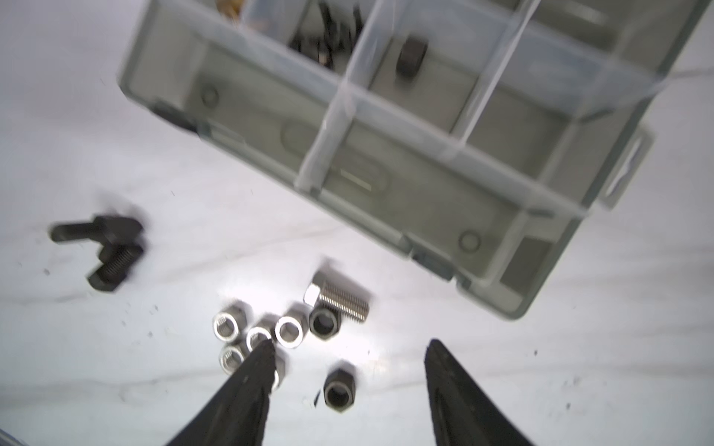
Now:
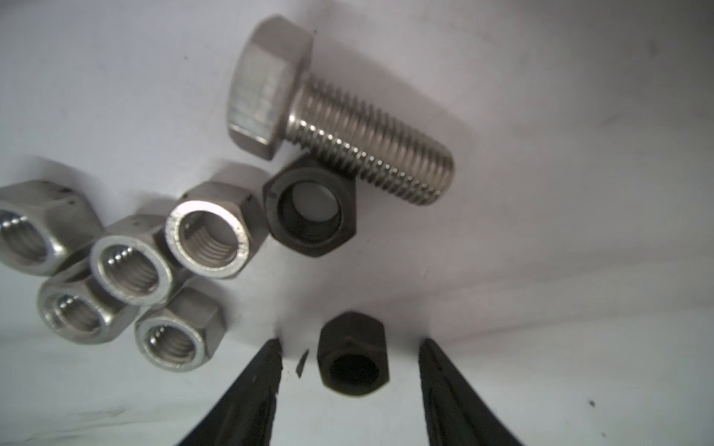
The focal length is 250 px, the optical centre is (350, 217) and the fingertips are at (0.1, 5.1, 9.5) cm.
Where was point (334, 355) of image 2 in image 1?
[329, 387]
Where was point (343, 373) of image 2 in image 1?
[333, 397]
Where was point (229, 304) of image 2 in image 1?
[288, 363]
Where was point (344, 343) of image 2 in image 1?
[333, 380]
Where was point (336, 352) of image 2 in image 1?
[330, 385]
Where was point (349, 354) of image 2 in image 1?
[335, 386]
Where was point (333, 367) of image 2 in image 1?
[329, 393]
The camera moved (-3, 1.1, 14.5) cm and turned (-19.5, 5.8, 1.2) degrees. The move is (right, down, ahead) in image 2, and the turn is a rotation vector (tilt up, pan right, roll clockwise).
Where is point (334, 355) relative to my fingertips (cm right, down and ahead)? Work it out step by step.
Match in image 1: (329, 387)
Lens distortion: small, but non-square pixels can throw off triangulation
Depth ≈ 8.1 cm
Right of the camera ≈ -0.5 cm
Down from the camera ≈ 4.1 cm
From the fingertips = (right, down, depth) - fingertips = (-0.5, 4.1, 8.1) - (0.1, 5.1, 9.5) = (-0.6, -1.0, -1.4) cm
Between the fingers? maybe
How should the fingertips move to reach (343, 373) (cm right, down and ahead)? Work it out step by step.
Match in image 1: (333, 397)
Lens distortion: small, but non-square pixels can throw off triangulation
Depth ≈ 8.7 cm
Right of the camera ≈ -0.2 cm
Down from the camera ≈ 5.0 cm
From the fingertips = (right, down, depth) - fingertips = (-0.2, 5.0, 8.7) - (0.1, 5.1, 9.5) = (-0.3, -0.1, -0.8) cm
Between the fingers? yes
